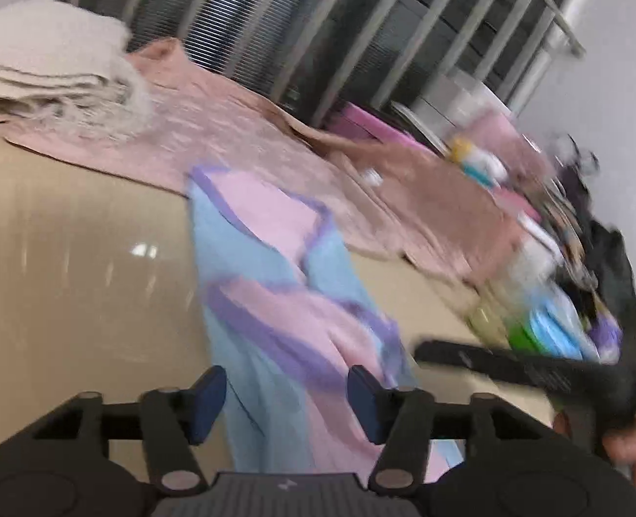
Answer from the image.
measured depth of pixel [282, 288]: 27.5 centimetres.
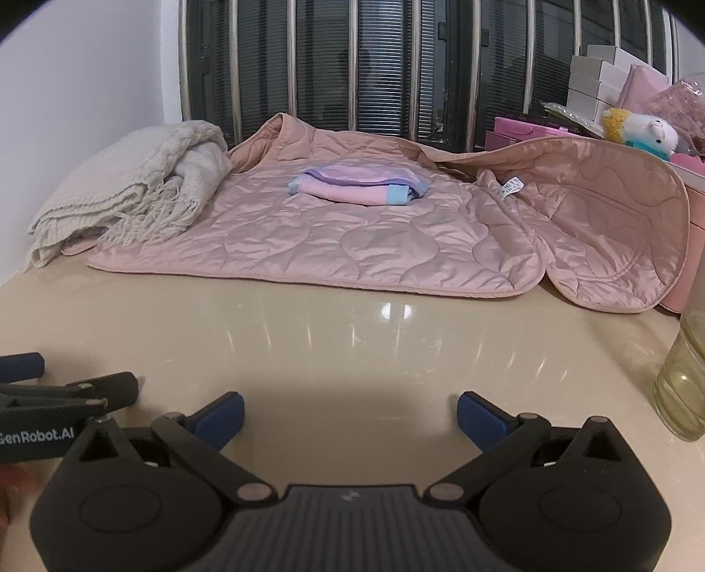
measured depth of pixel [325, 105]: 63.4 centimetres.
